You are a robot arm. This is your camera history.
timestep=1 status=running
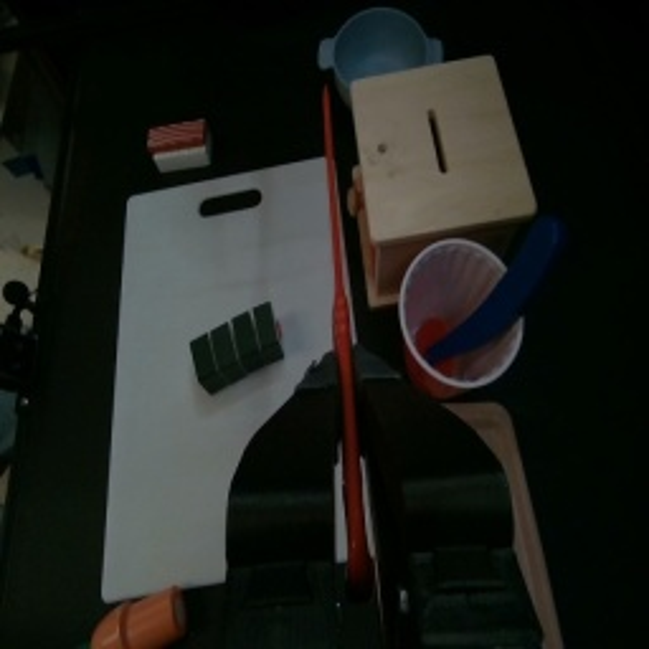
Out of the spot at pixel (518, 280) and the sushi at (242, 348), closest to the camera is the spot at pixel (518, 280).
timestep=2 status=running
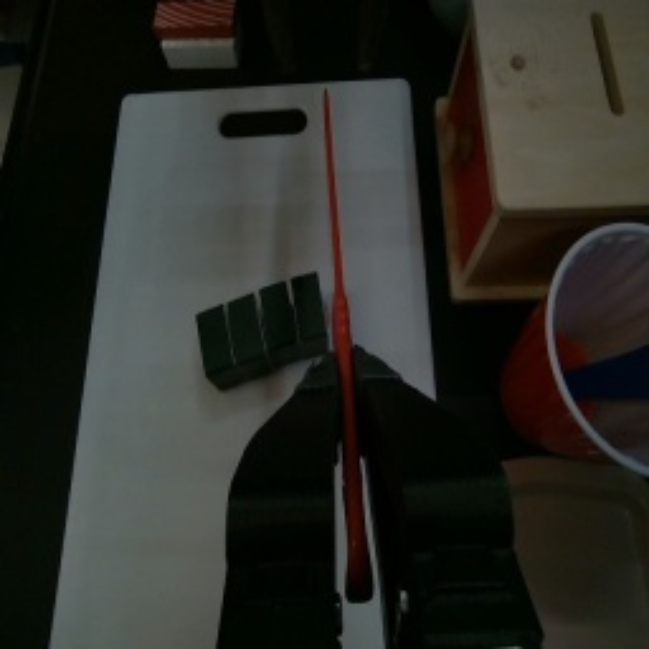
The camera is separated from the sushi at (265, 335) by 27.8 centimeters.
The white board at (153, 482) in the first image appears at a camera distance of 40.4 centimeters.
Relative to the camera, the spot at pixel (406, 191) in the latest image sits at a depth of 34.8 centimeters.
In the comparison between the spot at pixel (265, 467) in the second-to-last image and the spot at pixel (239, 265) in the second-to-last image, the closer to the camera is the spot at pixel (265, 467) in the second-to-last image.
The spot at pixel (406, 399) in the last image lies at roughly 9.8 centimeters from the camera.
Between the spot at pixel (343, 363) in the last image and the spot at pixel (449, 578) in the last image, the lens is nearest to the spot at pixel (449, 578) in the last image.
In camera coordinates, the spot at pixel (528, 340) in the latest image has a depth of 23.0 centimeters.
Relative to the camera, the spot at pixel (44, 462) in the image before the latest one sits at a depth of 41.8 centimeters.
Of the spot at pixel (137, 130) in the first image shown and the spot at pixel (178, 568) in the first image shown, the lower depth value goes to the spot at pixel (178, 568) in the first image shown.
